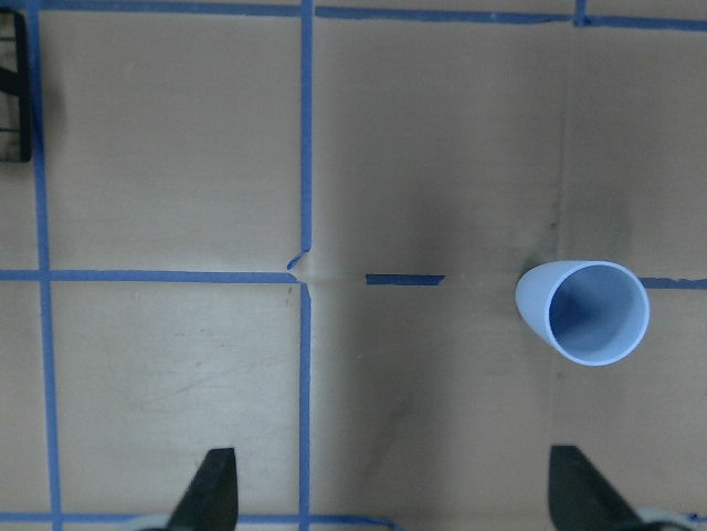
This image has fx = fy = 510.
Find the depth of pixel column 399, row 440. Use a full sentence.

From where the picture was taken, pixel column 399, row 440 is about 49.5 centimetres away.

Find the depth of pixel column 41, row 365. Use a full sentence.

From where the picture was taken, pixel column 41, row 365 is about 47.8 centimetres away.

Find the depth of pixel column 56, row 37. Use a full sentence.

From where the picture was taken, pixel column 56, row 37 is about 44.6 centimetres away.

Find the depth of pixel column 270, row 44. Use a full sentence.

From where the picture was taken, pixel column 270, row 44 is about 45.3 centimetres away.

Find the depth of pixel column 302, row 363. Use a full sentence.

From where the picture was taken, pixel column 302, row 363 is about 48.5 centimetres away.

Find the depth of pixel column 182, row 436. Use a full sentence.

From where the picture was taken, pixel column 182, row 436 is about 48.9 centimetres away.

